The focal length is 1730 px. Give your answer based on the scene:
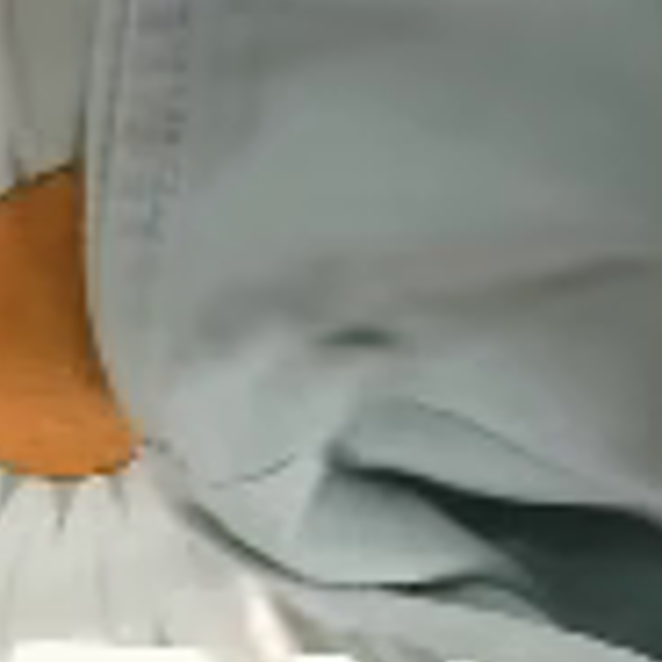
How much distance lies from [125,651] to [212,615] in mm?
12

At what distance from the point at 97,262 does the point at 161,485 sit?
33 millimetres

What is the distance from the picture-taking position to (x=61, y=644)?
0.212 m

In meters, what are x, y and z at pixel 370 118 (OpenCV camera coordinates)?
(0.004, -0.024, 0.199)

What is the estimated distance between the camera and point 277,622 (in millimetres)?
225

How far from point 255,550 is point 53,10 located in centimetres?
7.2

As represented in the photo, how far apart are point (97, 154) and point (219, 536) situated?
0.176 ft

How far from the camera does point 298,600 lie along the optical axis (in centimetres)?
22.3

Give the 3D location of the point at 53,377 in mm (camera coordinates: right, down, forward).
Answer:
(-32, 5, 198)

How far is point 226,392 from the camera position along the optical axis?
7.98 inches

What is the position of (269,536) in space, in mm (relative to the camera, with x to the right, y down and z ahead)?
(-7, 25, 210)

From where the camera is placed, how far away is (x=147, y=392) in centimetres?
20.1

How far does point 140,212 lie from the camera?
192 mm

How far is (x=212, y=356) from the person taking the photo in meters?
0.201

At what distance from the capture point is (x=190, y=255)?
196mm

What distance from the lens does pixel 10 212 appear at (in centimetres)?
18.8
